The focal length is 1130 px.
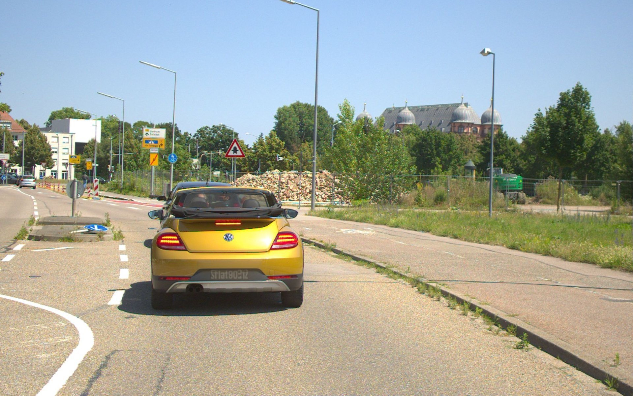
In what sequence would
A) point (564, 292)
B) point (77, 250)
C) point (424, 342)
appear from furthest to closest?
point (77, 250), point (564, 292), point (424, 342)

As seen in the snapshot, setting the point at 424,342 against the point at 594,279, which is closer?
the point at 424,342

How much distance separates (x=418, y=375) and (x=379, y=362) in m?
0.67

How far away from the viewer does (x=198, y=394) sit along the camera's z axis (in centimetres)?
831

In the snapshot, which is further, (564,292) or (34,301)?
(564,292)

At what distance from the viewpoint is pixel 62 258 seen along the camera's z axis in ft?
67.2

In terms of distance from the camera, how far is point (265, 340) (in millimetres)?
11006

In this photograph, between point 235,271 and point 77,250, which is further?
point 77,250

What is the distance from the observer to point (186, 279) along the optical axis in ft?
39.9

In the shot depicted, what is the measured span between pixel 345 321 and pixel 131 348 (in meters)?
2.83

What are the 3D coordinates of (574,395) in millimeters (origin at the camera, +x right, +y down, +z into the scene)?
(1889, 1456, 8214)

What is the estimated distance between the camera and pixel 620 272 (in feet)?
62.6

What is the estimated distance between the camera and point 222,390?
27.3 ft

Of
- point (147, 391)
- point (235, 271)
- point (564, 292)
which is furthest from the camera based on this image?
point (564, 292)

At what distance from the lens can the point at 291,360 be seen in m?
9.77

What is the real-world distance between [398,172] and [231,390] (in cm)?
6140

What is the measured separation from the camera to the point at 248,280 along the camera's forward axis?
12249 millimetres

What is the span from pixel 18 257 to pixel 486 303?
10.2 meters

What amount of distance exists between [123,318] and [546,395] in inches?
232

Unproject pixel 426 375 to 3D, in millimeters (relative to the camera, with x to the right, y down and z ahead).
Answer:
(894, 1444, 9040)

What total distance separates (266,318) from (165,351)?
2.40m

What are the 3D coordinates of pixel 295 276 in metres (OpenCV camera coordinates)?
(-0.21, 0.90, 12.35)

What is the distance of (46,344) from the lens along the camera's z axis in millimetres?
10674
